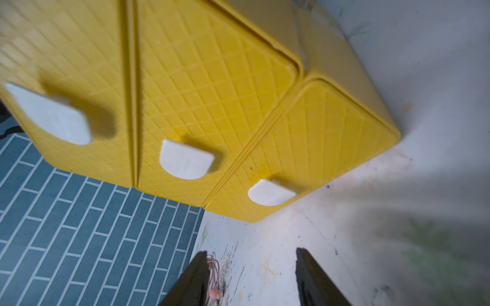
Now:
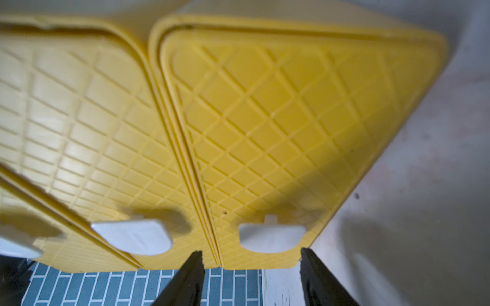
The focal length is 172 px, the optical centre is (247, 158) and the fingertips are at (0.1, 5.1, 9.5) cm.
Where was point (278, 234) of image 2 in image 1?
[278, 192]
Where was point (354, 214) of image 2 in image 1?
[322, 195]
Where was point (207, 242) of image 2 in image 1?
[216, 184]
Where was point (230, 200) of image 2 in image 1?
[263, 162]
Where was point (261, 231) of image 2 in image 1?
[270, 186]
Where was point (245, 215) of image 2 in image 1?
[262, 174]
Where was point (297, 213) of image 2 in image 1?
[292, 184]
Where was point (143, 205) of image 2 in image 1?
[205, 141]
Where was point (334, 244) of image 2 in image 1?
[299, 211]
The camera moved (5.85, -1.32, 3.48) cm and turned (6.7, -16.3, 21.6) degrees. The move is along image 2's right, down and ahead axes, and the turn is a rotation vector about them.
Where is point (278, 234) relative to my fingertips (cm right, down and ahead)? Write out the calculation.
Match in image 1: (278, 192)
Lens distortion: small
Without the rotation = (278, 192) rotated by (-6.7, 16.3, -21.6) degrees = (350, 192)
Disparity in x = 350 − 278 = 72 px
Pixels from centre = 350 − 247 = 103 px
Depth = (focal length × move right − pixels from centre × move ahead) / disparity = (172 × 5.85 − 103 × 3.48) / 72 = (1006.2 − 358.44) / 72 = 647.76 / 72 = 9.0 cm
Right of the camera ≈ 1.6 cm
Down from the camera ≈ 3.7 cm
Offset = (right, down, depth) − fingertips = (1.6, 3.7, 9.0) − (0.1, 5.1, 9.5) = (1.5, -1.4, -0.5) cm
Is that point where the fingertips would close? maybe
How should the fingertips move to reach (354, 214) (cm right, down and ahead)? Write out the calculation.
Match in image 1: (322, 195)
Lens distortion: small
Without the rotation = (322, 195) rotated by (-6.7, 16.3, -21.6) degrees = (408, 178)
Disparity in x = 408 − 354 = 54 px
Pixels from centre = 408 − 247 = 161 px
Depth = (focal length × move right − pixels from centre × move ahead) / disparity = (172 × 5.85 − 161 × 3.48) / 54 = (1006.2 − 560.28) / 54 = 445.92 / 54 = 8.3 cm
Right of the camera ≈ 5.2 cm
Down from the camera ≈ 2.5 cm
Offset = (right, down, depth) − fingertips = (5.2, 2.5, 8.3) − (0.1, 5.1, 9.5) = (5.1, -2.6, -1.2) cm
Is that point where the fingertips would close? no
